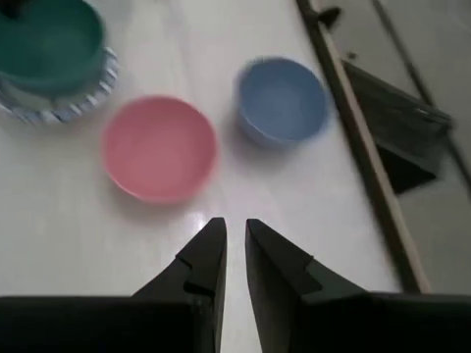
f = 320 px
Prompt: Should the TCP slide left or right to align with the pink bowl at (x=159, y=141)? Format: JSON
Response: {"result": "left"}

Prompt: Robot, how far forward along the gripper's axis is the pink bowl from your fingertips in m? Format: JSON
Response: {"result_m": 0.361}

